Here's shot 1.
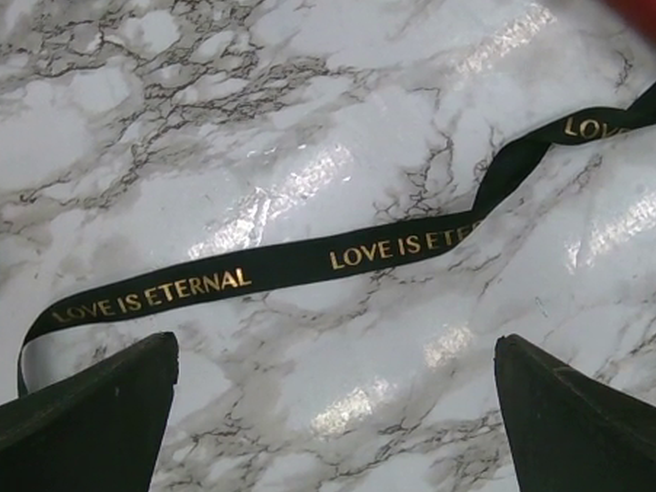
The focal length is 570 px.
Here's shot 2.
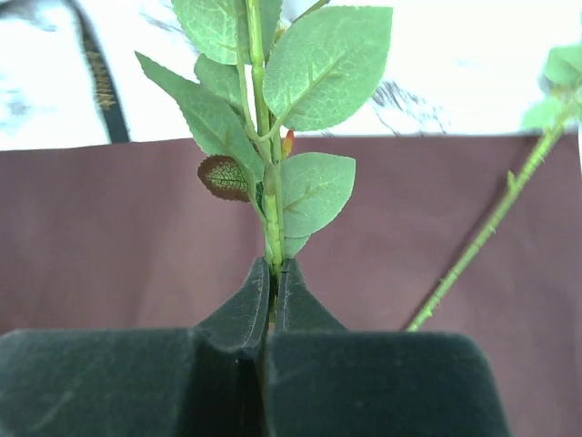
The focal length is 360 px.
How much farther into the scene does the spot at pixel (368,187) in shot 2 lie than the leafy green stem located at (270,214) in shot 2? The spot at pixel (368,187) in shot 2 is more remote from the camera than the leafy green stem located at (270,214) in shot 2 by 6.9 inches.
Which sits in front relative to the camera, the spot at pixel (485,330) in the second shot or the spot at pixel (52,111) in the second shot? Between the spot at pixel (52,111) in the second shot and the spot at pixel (485,330) in the second shot, the nearer to the camera turns out to be the spot at pixel (485,330) in the second shot.
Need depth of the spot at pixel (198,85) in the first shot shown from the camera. The camera is separated from the spot at pixel (198,85) in the first shot shown by 12.5 inches.
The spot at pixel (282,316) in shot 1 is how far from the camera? The distance from the camera to the spot at pixel (282,316) in shot 1 is 12.8 inches.
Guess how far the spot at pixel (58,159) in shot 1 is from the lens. As far as I can tell, the spot at pixel (58,159) in shot 1 is 12.9 inches from the camera.
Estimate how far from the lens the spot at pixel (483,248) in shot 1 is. The camera sees the spot at pixel (483,248) in shot 1 at a depth of 12.3 inches.
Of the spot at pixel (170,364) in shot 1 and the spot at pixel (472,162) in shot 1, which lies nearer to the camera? Looking at the spot at pixel (170,364) in shot 1 and the spot at pixel (472,162) in shot 1, what sits nearer the lens is the spot at pixel (170,364) in shot 1.
